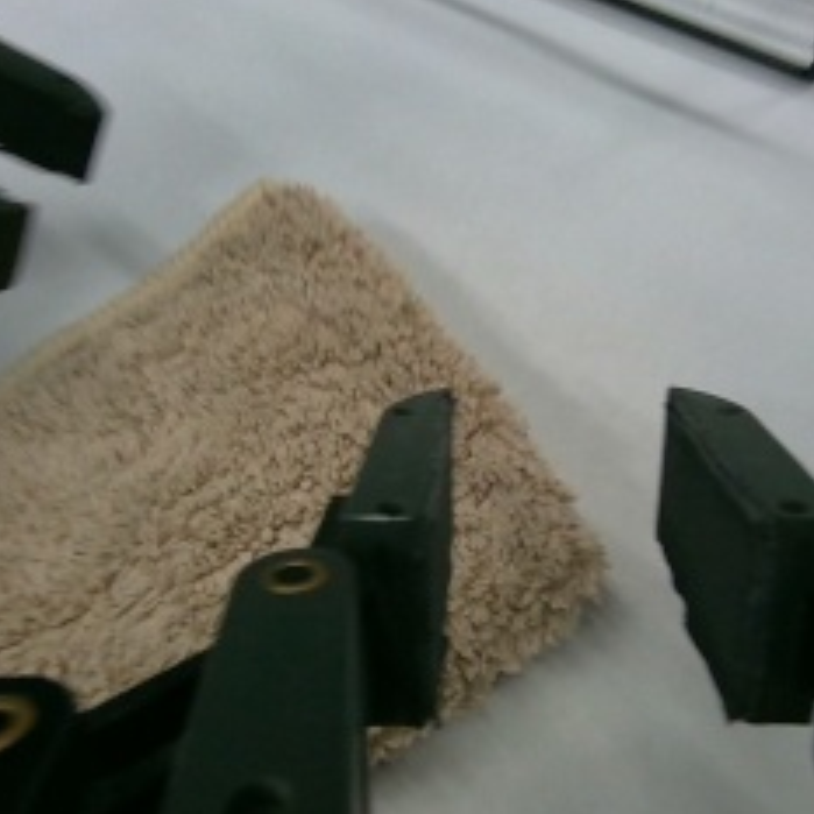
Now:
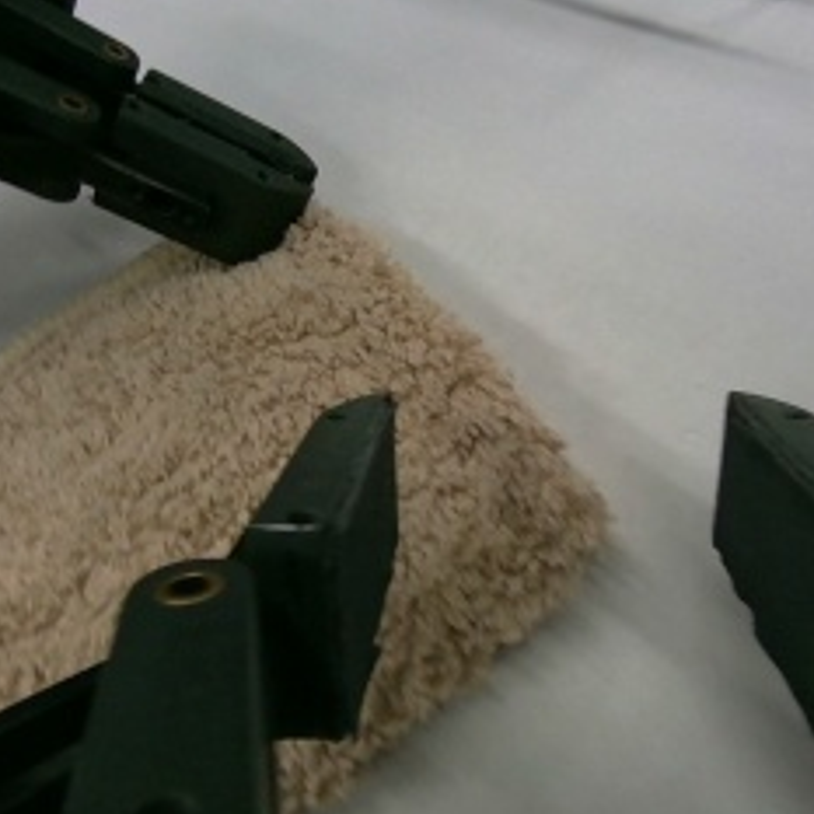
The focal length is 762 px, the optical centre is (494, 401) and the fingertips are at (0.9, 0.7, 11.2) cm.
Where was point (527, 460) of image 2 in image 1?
[538, 510]
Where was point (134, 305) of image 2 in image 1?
[163, 322]
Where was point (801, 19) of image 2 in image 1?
out of view
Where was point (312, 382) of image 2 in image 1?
[336, 411]
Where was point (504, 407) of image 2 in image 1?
[520, 456]
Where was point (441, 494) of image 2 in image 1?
[457, 531]
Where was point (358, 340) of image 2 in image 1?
[380, 374]
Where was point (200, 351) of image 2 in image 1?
[232, 374]
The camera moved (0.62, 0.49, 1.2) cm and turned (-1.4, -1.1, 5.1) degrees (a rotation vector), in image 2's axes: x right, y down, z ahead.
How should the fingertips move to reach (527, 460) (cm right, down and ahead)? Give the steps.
Match in image 1: (538, 510)
Lens distortion: small
Corrected for the turn = (538, 510) rotated by (1.4, 1.1, -5.1) degrees = (561, 486)
Disparity in x = 561 - 527 = 34 px
Pixels from centre = 561 - 494 = 67 px
Depth = (focal length × move right - pixels from centre × move ahead) / disparity = (762 × 0.62 - 67 × 1.2) / 34 = (472.44 - 80.4) / 34 = 392.04 / 34 = 11.5 cm
Right of the camera = (x - centre x) × depth / focal length = (527 - 494) × 11.5 / 762 = 0.5 cm
Down from the camera = (y - centre y) × depth / focal length = (460 - 401) × 11.5 / 762 = 0.9 cm
From the fingertips = (right, down, depth) - fingertips = (0.5, 0.9, 11.5) - (0.9, 0.7, 11.2) = (-0.4, 0.2, 0.3) cm
Between the fingers? yes
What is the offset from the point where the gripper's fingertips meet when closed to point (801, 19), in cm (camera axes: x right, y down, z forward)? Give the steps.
Match in image 1: out of view, so can't triangulate
Depth by eye ≈ 17.9 cm
Right of the camera ≈ 7.3 cm
Down from the camera ≈ -9.1 cm
From the fingertips = (right, down, depth) - fingertips = (7.3, -9.1, 17.9) - (0.9, 0.7, 11.2) = (6.4, -9.8, 6.7) cm
Between the fingers? no
